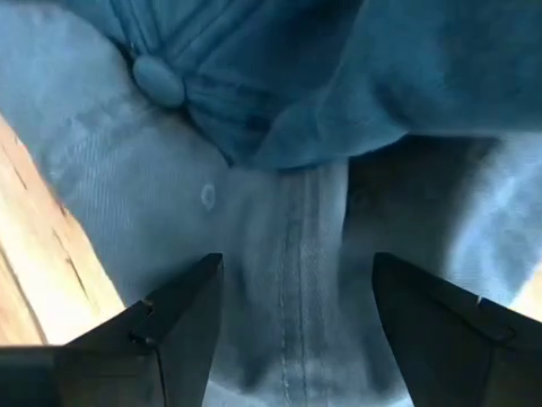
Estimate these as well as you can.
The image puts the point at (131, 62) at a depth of 110 millimeters.
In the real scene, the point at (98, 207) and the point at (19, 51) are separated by 46 millimeters, point to point.
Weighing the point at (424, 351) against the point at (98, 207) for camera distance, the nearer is the point at (424, 351).
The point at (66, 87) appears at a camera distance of 99 millimeters.
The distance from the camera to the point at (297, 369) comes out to 96 millimeters.
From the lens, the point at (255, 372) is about 98 millimeters away.
